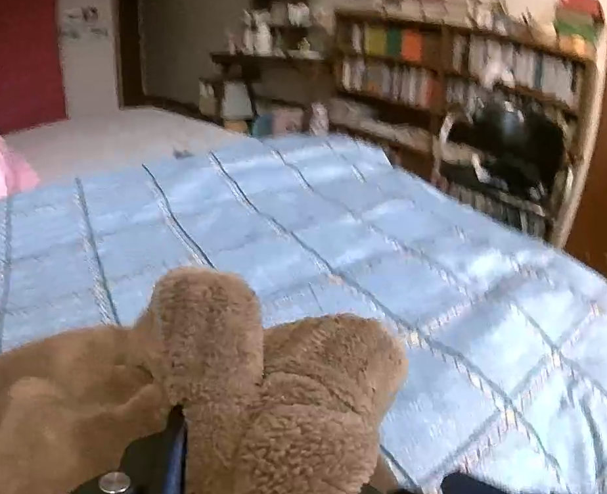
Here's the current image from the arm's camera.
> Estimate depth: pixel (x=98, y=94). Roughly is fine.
~331 cm
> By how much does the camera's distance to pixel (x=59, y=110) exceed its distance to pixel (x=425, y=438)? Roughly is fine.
~256 cm
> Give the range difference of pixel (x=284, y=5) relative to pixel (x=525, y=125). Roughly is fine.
~141 cm
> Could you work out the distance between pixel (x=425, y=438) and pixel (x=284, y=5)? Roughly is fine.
~338 cm
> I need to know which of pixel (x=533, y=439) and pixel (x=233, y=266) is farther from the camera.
pixel (x=233, y=266)
